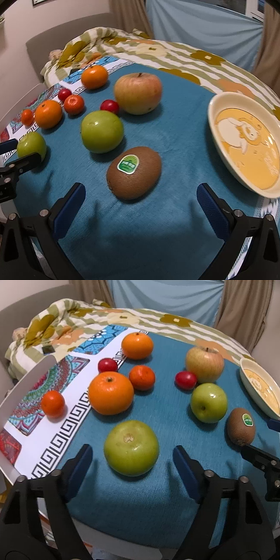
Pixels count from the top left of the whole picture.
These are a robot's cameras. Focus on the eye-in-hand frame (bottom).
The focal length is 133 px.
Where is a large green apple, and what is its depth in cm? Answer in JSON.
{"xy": [132, 448], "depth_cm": 10.4}
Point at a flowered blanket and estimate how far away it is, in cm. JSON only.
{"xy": [91, 316], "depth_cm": 83.2}
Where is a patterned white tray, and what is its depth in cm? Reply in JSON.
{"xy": [43, 384], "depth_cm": 19.9}
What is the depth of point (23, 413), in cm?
16.5
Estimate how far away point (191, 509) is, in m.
0.108
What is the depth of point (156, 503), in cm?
11.4
